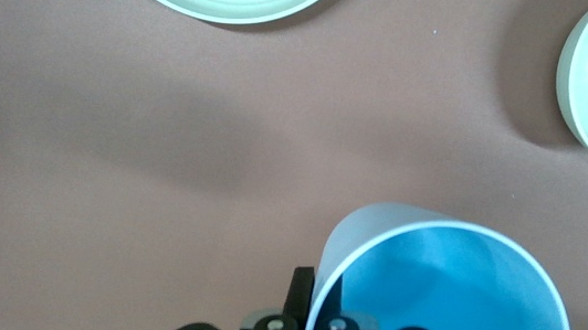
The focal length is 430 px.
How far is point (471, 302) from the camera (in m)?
0.18
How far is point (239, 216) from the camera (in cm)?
33.4
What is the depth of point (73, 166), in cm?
32.2
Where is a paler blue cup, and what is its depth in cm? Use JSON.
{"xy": [415, 266], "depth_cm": 21.5}
